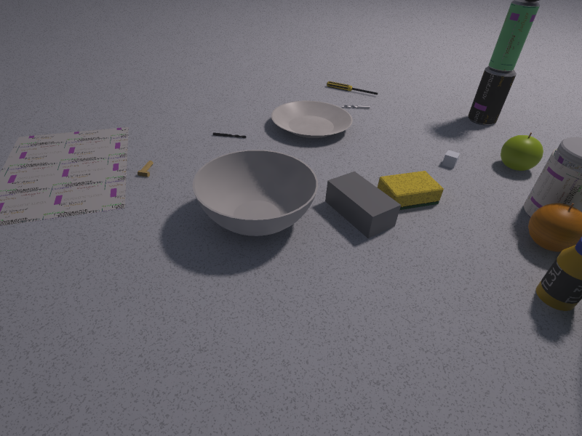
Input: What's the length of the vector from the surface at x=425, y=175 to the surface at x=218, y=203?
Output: Approx. 35.5 cm
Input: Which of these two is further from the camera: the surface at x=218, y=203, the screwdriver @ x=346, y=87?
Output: The screwdriver @ x=346, y=87
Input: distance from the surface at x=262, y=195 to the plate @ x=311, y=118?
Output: Approx. 33.0 cm
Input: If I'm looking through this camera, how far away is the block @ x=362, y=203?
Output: Approx. 56.0 cm
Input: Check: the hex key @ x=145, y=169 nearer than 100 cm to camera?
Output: Yes
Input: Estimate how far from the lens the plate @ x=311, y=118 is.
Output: Approx. 87.4 cm
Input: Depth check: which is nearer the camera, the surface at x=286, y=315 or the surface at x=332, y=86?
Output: The surface at x=286, y=315
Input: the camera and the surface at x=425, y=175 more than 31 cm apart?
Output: Yes
